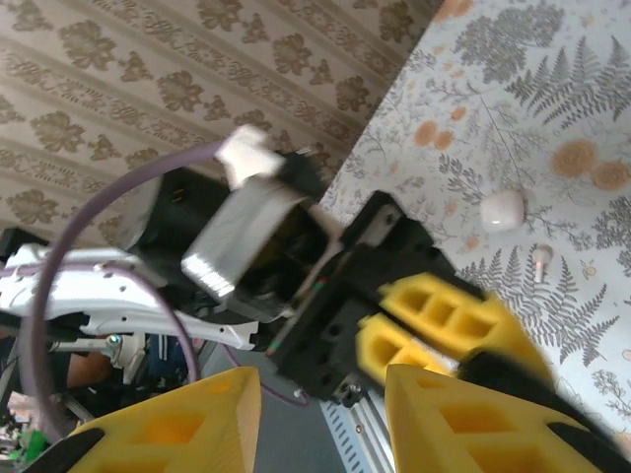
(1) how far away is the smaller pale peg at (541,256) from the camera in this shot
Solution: That's 37.4 centimeters.
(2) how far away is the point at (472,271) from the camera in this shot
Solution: That's 43.3 centimeters.
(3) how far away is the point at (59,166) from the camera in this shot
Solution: That's 61.8 centimeters.
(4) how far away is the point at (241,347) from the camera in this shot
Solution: That's 47.7 centimeters.
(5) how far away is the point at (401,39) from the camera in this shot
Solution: That's 69.9 centimeters.
